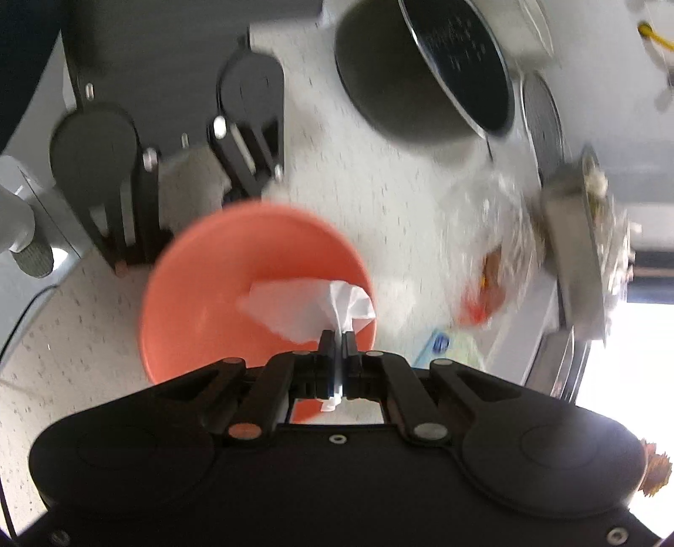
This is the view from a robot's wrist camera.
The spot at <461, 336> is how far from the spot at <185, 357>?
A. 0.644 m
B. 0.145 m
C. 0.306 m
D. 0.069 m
C

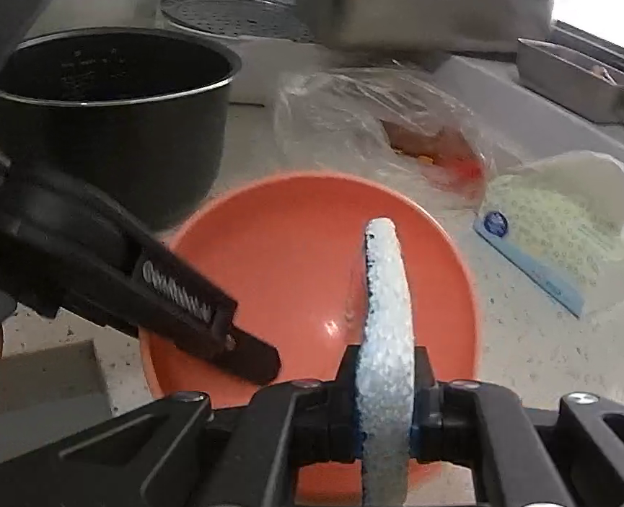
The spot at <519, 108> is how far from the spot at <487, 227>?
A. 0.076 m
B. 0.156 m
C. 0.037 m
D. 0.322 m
B

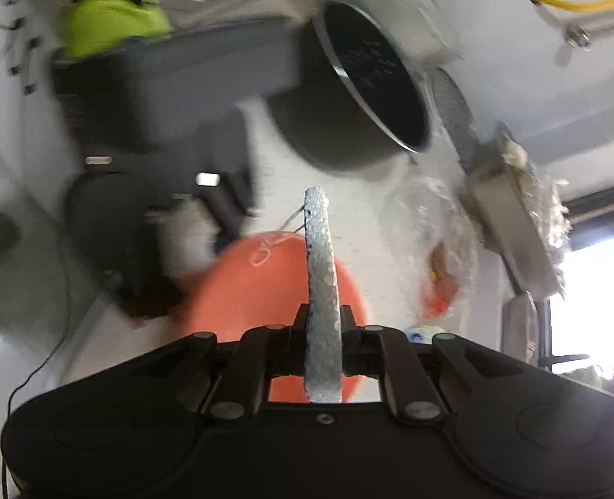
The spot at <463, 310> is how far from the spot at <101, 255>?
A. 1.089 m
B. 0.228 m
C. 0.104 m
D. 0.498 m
D

